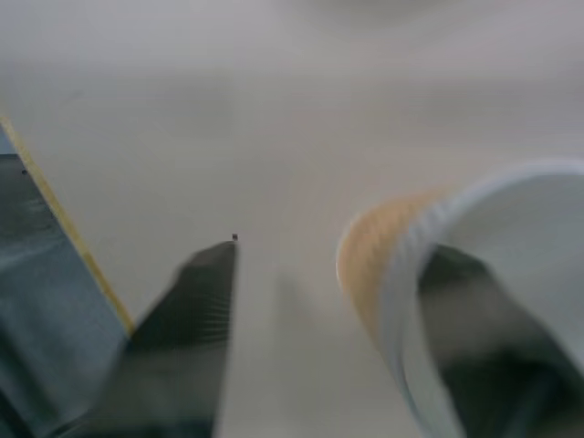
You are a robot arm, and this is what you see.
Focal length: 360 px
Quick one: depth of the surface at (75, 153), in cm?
Its depth is about 14.1 cm.
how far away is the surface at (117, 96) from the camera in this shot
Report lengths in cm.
Roughly 14.0 cm.
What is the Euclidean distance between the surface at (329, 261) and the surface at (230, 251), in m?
My estimate is 0.066 m.
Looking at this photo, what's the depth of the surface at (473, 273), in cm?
Depth: 7.5 cm.
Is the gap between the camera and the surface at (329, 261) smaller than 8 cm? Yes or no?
No.
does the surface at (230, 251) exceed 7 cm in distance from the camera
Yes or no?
Yes.
